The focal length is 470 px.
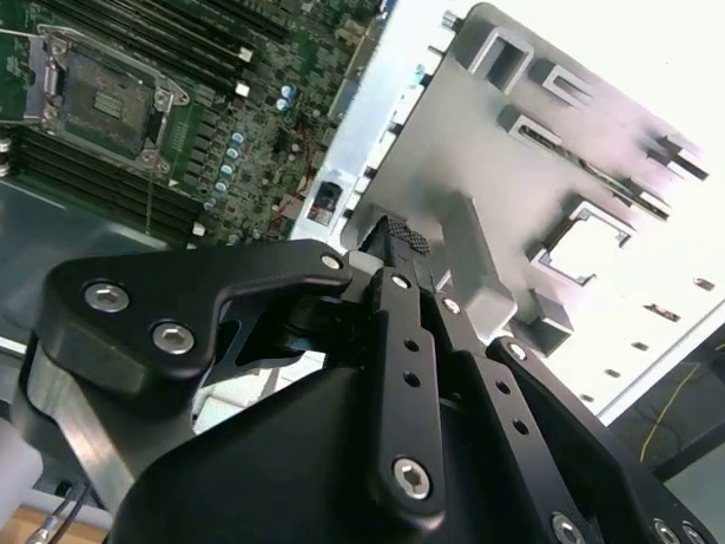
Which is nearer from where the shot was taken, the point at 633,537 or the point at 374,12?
the point at 633,537

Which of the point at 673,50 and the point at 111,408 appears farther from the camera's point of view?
the point at 673,50

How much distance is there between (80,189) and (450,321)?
35.0 centimetres

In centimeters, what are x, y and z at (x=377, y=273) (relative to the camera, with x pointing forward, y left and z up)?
(12.6, -0.4, 0.0)

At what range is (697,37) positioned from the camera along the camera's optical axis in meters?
0.306

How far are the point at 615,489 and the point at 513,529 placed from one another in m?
0.034

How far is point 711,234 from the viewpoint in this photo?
0.381 metres

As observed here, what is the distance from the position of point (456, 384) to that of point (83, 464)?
0.072m

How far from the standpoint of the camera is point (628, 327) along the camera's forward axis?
43.5 cm

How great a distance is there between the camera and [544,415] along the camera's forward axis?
0.108 meters

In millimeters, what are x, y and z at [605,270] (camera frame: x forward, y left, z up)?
(397, -208, 1)

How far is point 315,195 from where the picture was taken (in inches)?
7.75

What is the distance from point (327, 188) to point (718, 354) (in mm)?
1704

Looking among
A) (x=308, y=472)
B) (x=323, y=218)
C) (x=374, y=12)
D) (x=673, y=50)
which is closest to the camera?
(x=308, y=472)

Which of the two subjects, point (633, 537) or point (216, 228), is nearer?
point (633, 537)

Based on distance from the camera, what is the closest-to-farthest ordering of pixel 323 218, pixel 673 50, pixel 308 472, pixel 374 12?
pixel 308 472 < pixel 323 218 < pixel 374 12 < pixel 673 50

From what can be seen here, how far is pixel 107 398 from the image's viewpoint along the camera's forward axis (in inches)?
2.79

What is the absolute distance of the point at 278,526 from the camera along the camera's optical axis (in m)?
0.058

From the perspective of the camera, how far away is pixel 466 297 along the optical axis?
0.836 feet

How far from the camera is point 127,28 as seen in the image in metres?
0.301

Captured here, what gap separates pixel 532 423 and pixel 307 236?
0.450 feet

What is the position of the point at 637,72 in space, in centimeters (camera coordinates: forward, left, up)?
(31.8, -19.0, 13.8)

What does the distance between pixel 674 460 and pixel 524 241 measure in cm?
188.1
